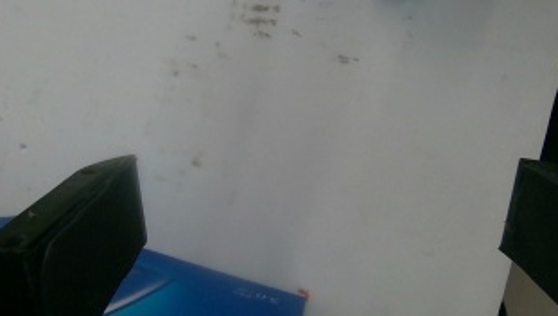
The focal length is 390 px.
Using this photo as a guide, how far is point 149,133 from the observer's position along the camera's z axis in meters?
0.32

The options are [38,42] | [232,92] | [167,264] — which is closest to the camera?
[167,264]

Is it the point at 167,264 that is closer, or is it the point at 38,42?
the point at 167,264

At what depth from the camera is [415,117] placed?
30.1 centimetres

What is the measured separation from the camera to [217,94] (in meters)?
0.32

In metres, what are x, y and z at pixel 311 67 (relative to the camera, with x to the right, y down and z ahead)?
(0.026, -0.072, 0.311)

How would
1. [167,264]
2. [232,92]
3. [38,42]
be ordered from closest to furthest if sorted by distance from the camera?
[167,264] → [232,92] → [38,42]

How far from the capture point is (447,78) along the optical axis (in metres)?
0.30

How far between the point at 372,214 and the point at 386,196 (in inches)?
0.70

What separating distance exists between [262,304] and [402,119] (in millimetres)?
173

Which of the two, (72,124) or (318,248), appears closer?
(318,248)

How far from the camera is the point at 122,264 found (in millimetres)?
87

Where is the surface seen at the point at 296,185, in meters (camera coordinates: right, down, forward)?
(0.014, 0.022, 0.309)

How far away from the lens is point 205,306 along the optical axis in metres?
0.24

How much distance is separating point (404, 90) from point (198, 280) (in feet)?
0.69

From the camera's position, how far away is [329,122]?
30.8 centimetres

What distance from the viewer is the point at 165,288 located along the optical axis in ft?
0.82

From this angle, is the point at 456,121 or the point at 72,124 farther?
the point at 72,124

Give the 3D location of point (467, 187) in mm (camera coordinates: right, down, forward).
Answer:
(145, 23, 296)

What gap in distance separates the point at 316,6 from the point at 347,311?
0.24m

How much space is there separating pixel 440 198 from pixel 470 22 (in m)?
0.14

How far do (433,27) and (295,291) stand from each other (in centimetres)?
23.4

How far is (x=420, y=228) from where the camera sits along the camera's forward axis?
299 mm
